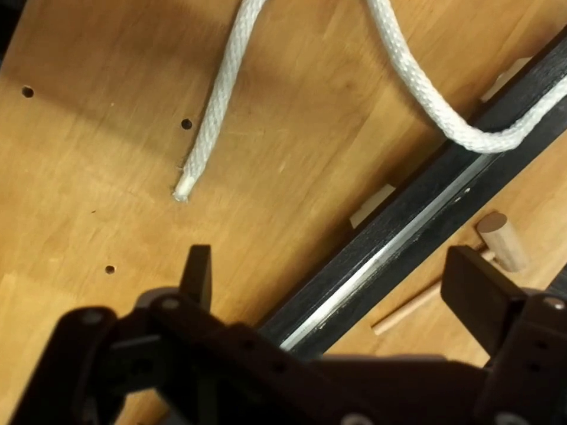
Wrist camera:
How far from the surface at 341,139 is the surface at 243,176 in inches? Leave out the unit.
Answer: 3.9
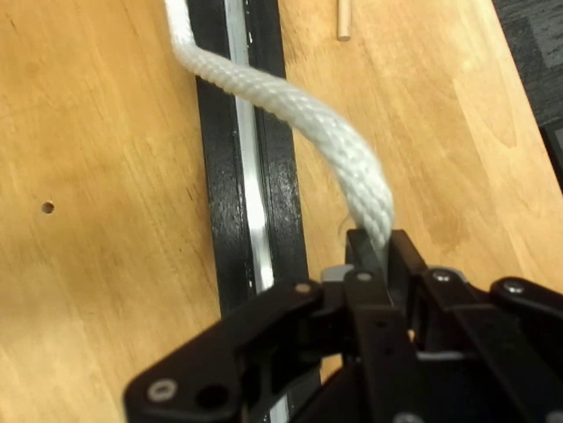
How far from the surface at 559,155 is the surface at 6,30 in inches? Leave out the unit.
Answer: 45.8
